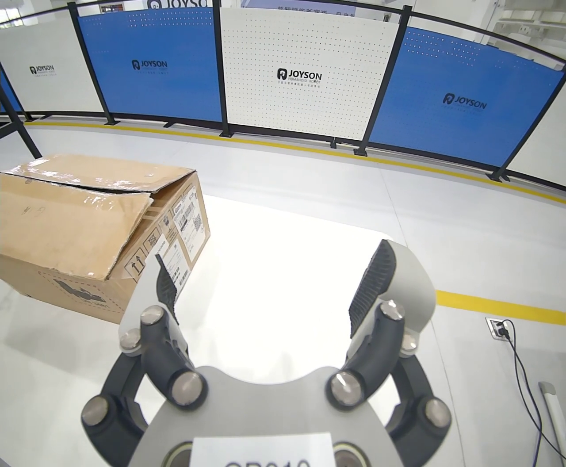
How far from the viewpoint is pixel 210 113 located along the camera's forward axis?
2.296 meters

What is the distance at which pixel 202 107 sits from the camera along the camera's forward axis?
2264 millimetres

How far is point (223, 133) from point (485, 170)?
2.927 meters

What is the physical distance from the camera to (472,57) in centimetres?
158.9

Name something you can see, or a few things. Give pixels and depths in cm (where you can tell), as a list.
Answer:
- cable (505,331)
- box (89,221): 26.3 cm

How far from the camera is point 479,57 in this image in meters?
1.578

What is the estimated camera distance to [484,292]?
1.132 meters

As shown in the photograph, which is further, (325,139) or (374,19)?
(325,139)

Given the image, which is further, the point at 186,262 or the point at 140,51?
the point at 140,51

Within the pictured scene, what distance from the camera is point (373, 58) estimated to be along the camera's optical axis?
1.758 m

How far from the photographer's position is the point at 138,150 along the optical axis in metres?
2.019

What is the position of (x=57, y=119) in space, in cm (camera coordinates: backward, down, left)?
(-248.2, -136.3, 276.9)

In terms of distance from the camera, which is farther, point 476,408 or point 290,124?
point 290,124

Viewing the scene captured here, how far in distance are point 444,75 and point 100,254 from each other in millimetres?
2605

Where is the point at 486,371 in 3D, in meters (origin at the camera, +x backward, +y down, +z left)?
(-0.860, 0.640, -0.933)

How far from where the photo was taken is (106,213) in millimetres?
266

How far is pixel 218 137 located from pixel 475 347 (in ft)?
8.553

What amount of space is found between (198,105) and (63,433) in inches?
103.02
